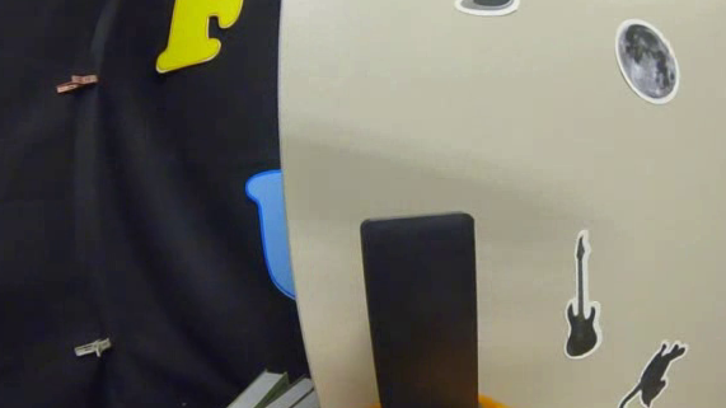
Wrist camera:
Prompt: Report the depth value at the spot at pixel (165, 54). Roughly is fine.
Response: approx. 79 cm

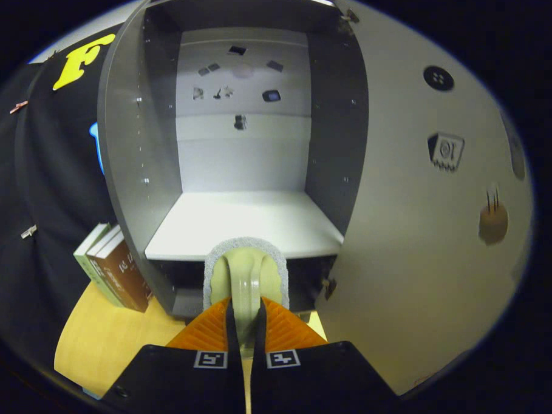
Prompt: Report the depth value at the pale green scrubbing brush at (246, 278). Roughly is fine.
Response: approx. 13 cm

